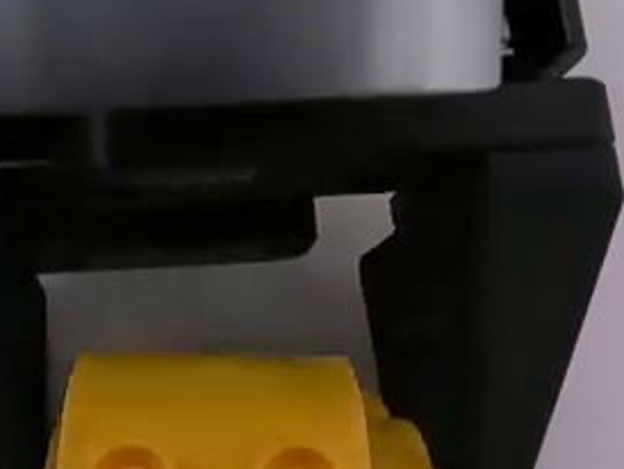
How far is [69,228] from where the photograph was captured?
5.41 inches

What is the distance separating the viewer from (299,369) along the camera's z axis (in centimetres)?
10.2

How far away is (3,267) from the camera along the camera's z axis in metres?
0.109

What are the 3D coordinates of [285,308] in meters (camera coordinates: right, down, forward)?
(-0.006, 0.015, 0.185)

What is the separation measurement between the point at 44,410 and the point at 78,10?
0.100 meters

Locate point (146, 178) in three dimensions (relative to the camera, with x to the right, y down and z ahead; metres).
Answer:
(-0.020, -0.007, 0.108)

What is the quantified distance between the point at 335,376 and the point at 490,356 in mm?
25

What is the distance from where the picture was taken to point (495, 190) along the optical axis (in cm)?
11.2

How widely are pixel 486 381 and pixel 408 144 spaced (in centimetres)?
3.2

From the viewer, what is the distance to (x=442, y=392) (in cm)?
12.8

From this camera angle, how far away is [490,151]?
0.112 m

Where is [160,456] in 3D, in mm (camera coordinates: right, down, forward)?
(-15, 22, 87)

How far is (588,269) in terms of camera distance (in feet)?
0.383

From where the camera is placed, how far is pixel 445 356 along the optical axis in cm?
12.6

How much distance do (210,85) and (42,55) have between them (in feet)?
0.035

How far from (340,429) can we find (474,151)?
0.129 ft

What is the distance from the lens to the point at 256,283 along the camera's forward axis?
0.615 ft
